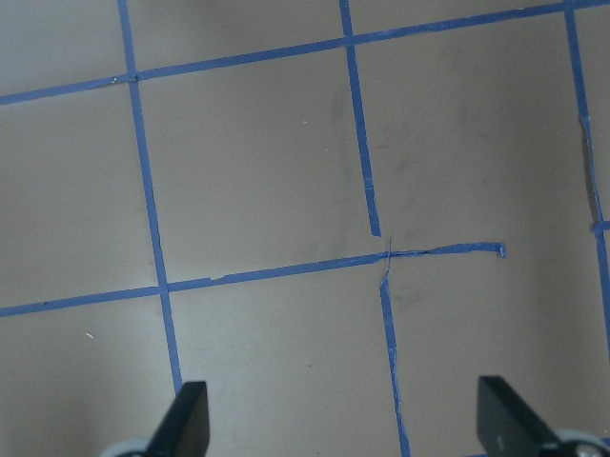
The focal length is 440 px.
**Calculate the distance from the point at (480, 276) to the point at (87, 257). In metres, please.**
0.439 m

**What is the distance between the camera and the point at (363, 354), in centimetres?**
49.1 cm

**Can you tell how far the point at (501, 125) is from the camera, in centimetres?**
47.5 cm

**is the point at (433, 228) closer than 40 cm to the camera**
nope

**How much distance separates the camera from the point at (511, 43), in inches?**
18.5 in

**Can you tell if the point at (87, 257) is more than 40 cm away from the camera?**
yep

